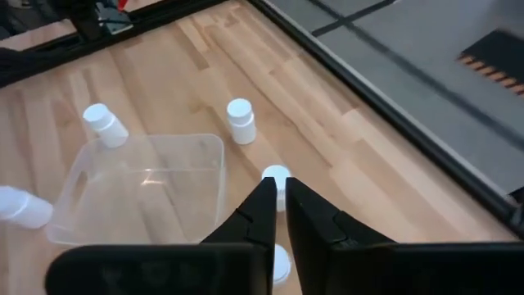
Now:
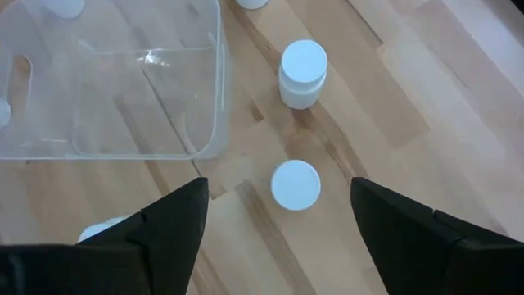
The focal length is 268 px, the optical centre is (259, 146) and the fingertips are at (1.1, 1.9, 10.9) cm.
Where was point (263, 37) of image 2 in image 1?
[250, 162]
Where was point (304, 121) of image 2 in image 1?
[280, 221]
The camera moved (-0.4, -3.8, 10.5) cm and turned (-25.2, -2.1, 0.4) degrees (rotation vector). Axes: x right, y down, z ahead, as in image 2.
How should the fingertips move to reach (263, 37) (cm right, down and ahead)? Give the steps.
Match in image 1: (250, 162)
Lens distortion: small
Corrected for the turn = (250, 162) rotated by (25.2, 2.1, -0.4) degrees = (259, 39)
Disparity in x = 259 - 263 = -4 px, too small to triangulate
Estimated depth ≈ 29.8 cm
Right of the camera = (x - centre x) · depth / focal length = (263 - 259) · 29.8 / 268 = 0.4 cm
Down from the camera = (y - centre y) · depth / focal length = (37 - 146) · 29.8 / 268 = -12.1 cm
Offset = (right, down, depth) - fingertips = (0.4, -12.1, 29.8) - (1.1, 1.9, 10.9) = (-0.7, -14.0, 18.9) cm
Would the fingertips close on that exact spot? no
